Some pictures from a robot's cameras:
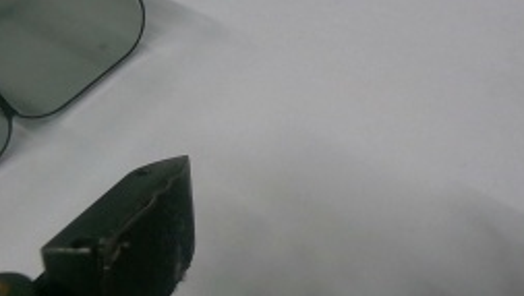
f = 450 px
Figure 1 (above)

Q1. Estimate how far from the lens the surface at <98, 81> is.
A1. around 17.4 cm

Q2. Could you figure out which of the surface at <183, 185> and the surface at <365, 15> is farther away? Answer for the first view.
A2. the surface at <365, 15>

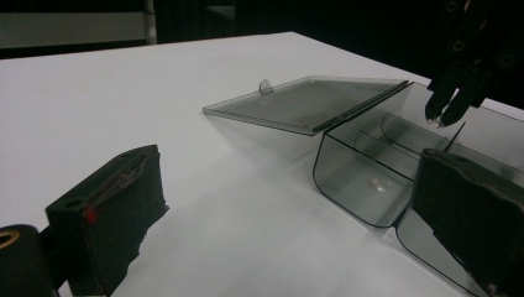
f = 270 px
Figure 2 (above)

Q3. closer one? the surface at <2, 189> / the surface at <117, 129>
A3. the surface at <2, 189>

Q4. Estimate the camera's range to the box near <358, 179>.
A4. around 16.1 cm

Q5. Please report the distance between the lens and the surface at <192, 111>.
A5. around 25.8 cm

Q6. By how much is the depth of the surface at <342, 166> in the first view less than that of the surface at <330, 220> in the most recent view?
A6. 2.7 cm

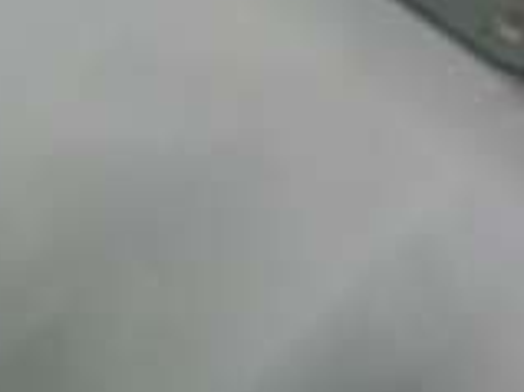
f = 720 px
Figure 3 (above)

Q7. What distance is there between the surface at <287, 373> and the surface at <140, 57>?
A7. around 7.6 cm

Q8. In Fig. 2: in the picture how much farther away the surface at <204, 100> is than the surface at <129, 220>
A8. around 20.7 cm

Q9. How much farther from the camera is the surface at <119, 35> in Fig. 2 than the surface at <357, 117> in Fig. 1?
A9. 148.4 cm

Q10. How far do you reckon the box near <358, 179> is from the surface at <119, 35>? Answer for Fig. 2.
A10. around 189.2 cm

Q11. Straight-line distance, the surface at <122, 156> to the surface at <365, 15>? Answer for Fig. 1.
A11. around 11.3 cm

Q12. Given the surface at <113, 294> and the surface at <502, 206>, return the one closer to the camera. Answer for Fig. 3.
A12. the surface at <113, 294>

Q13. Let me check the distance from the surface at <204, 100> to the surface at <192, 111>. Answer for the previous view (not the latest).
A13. around 2.8 cm

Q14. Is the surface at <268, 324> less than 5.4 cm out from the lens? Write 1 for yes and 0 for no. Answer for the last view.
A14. 0

